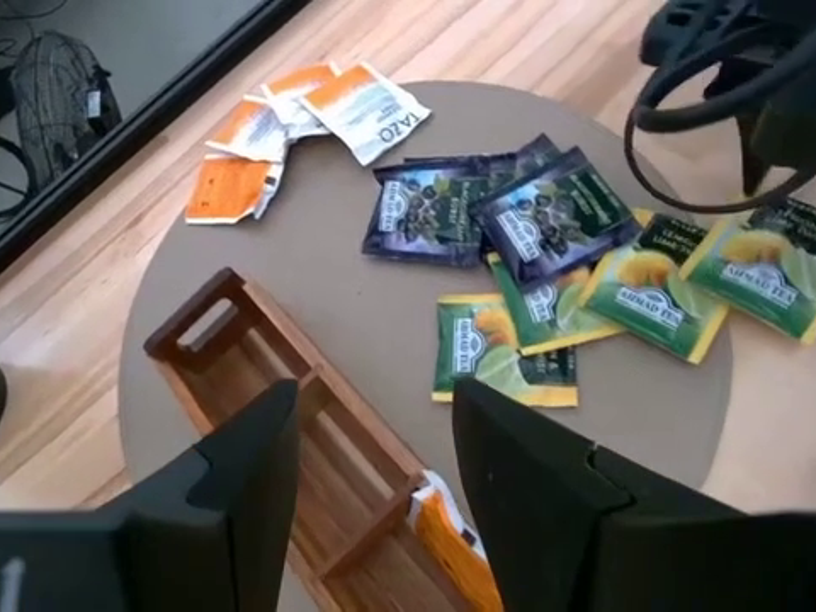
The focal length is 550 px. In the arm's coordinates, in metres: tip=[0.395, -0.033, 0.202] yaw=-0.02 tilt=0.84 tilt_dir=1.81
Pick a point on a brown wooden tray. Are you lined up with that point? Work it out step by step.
Brown wooden tray: at (344, 470)
Where the gripper would land if lowered straight down: (447, 498)
Gap right in the image ~ -0.061 m
Gap up in the image ~ 0.025 m
Image right, in the arm's axes = (cos(yaw), sin(yaw)) = (cos(-0.02), sin(-0.02)) = (1.000, -0.020)
Image up, in the arm's axes = (-sin(yaw), cos(yaw)) = (0.020, 1.000)
Move = gap right * image right + gap up * image up = -0.061 * (1.000, -0.020) + 0.025 * (0.020, 1.000) = (-0.060, 0.026) m
New position = tip + move = (0.395, -0.033) + (-0.060, 0.026) = (0.335, -0.007) m
Distance to move = sqrt((-0.060)**2 + 0.026**2) = 0.065 m
Lined up (within 0.02 m)? 0.065 >= 0.02, so no
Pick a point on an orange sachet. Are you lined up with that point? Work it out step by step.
Orange sachet: at (441, 522)
Where the gripper would land if lowered straight down: (447, 498)
Gap right in the image ~ -0.005 m
Gap up in the image ~ -0.009 m
Image right, in the arm's axes = (cos(yaw), sin(yaw)) = (cos(-0.02), sin(-0.02)) = (1.000, -0.020)
Image up, in the arm's axes = (-sin(yaw), cos(yaw)) = (0.020, 1.000)
Move = gap right * image right + gap up * image up = -0.005 * (1.000, -0.020) + (-0.009) * (0.020, 1.000) = (-0.005, -0.009) m
New position = tip + move = (0.395, -0.033) + (-0.005, -0.009) = (0.390, -0.042) m
Distance to move = sqrt((-0.005)**2 + (-0.009)**2) = 0.010 m
Lined up (within 0.02 m)? 0.010 < 0.02, so yes
